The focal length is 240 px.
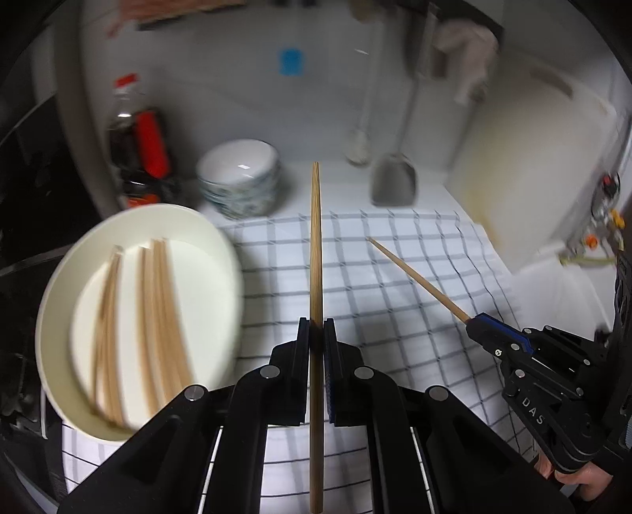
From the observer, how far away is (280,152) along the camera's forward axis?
392mm

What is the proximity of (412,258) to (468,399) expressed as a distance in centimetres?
22.2

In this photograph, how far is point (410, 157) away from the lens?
447mm

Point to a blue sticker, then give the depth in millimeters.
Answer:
[291,62], 226 millimeters

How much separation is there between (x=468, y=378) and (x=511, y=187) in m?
0.345

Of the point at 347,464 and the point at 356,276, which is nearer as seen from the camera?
the point at 347,464

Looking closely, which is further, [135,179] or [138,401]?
[135,179]

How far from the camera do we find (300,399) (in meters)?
0.070

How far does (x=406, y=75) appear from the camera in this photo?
0.299 meters

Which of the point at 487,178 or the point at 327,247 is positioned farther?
the point at 487,178

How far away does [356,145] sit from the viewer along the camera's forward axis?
0.393 meters

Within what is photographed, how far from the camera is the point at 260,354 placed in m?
0.244

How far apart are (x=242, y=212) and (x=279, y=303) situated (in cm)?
14.2

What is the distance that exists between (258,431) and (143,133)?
1.088 feet

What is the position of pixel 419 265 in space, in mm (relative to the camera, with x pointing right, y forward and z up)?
(157, 344, -1)

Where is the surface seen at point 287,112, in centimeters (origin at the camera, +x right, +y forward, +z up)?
(-4.6, 33.6, 24.6)

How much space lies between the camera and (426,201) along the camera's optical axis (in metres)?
0.465

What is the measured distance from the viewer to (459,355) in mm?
256
